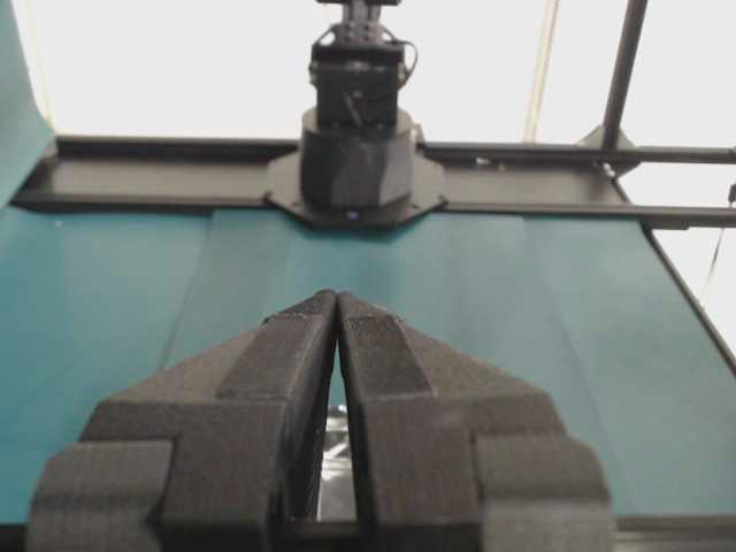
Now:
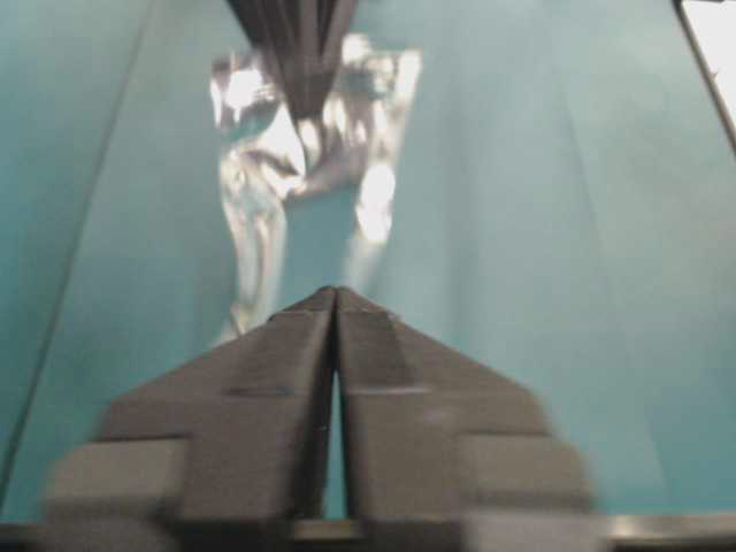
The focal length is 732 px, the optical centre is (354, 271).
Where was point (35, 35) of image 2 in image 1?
[103, 280]
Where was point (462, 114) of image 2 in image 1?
[469, 327]
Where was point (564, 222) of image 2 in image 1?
[568, 410]
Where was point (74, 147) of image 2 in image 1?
[133, 365]
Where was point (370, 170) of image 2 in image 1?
hidden
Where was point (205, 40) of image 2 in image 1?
[245, 279]
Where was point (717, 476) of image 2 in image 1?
out of view
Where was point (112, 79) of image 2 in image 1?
[166, 312]
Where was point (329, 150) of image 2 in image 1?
hidden
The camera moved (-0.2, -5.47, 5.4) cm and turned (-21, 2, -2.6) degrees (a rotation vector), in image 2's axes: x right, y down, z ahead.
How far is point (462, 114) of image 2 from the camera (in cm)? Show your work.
Match in image 1: (469, 327)
Lens distortion: small
With the camera's turn undone = (469, 327) rotated by (21, -2, 2.6) degrees = (450, 58)
Disparity in y = 58 - 114 = -56 px
Pixels from centre = 58 - 271 = -213 px
Depth = (focal length × move down - pixels from centre × move ahead) / disparity = (732 × (-5.47) - (-213) × 5.4) / (-56) = (-4004.04 - (-1150.2)) / (-56) = -2853.84 / (-56) = 51.0 cm
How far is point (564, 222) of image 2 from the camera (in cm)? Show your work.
Match in image 1: (568, 410)
Lens distortion: small
With the camera's turn undone = (568, 410) rotated by (21, -2, 2.6) degrees = (539, 148)
Disparity in y = 148 - 222 = -74 px
Pixels from centre = 148 - 271 = -123 px
Depth = (focal length × move down - pixels from centre × move ahead) / disparity = (732 × (-5.47) - (-123) × 5.4) / (-74) = (-4004.04 - (-664.2)) / (-74) = -3339.84 / (-74) = 45.1 cm
